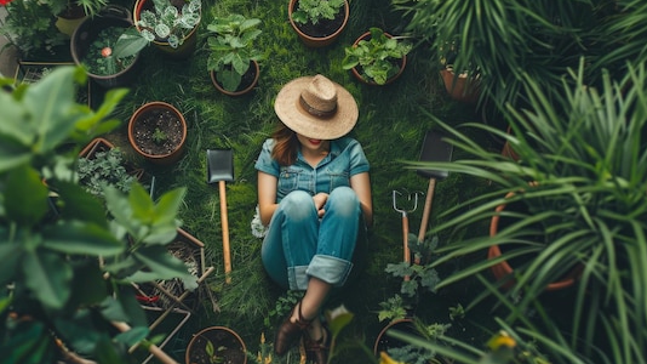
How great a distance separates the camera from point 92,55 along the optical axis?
2903mm

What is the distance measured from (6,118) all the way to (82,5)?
6.79ft

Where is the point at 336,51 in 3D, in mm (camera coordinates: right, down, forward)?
(63, -649, 3037)

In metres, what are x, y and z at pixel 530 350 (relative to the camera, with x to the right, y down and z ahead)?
(0.58, 0.47, 1.74)

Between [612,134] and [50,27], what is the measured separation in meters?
2.51

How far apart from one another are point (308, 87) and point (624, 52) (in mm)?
1189

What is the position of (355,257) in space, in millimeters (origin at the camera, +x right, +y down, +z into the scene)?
(132, 313, 2539)

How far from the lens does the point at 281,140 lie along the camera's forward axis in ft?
8.53

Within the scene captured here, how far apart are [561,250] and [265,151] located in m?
1.33

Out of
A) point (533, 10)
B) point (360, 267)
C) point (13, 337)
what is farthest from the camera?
point (360, 267)

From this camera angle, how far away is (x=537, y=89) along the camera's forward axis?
1993mm

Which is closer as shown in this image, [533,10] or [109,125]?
[109,125]

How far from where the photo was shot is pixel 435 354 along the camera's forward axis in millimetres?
2380

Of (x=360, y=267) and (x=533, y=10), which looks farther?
(x=360, y=267)

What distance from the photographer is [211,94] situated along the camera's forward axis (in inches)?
117

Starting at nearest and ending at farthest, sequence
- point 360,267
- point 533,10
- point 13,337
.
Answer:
point 13,337
point 533,10
point 360,267

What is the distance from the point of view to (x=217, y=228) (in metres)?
2.83

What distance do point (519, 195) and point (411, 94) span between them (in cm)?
126

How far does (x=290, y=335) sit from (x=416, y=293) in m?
0.55

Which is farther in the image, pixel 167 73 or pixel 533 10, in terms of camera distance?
pixel 167 73

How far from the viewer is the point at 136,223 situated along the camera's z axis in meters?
1.35

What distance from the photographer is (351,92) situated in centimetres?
298

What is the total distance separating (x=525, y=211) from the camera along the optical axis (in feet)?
7.33
